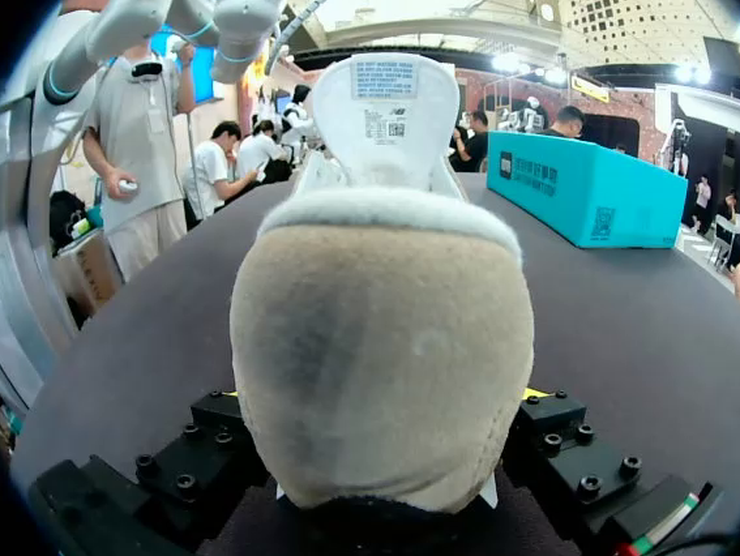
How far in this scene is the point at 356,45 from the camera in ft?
16.054

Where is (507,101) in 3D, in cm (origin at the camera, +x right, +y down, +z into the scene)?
(295.5, -395.6, 461.1)

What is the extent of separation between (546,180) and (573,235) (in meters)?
0.107

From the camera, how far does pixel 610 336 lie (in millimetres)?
151

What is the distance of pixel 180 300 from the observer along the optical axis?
0.243m

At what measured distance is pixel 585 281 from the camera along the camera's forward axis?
22.0 cm

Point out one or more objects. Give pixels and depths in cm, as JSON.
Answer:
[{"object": "teal box", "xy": [593, 187], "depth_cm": 24.4}]

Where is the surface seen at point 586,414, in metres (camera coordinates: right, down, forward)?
(0.121, 0.078, 0.105)

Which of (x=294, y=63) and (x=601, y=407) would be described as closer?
(x=601, y=407)

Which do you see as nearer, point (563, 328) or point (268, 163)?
point (563, 328)

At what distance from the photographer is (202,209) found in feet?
4.564

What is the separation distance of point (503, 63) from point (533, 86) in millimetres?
904

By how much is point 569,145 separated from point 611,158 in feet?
0.217

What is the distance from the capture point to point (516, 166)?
43.2 cm

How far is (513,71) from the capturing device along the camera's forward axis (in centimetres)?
428.1

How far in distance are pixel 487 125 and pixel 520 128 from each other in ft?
6.455

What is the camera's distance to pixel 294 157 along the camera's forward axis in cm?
296.2

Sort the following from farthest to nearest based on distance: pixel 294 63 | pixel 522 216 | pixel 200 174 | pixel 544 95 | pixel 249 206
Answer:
pixel 294 63, pixel 544 95, pixel 200 174, pixel 249 206, pixel 522 216
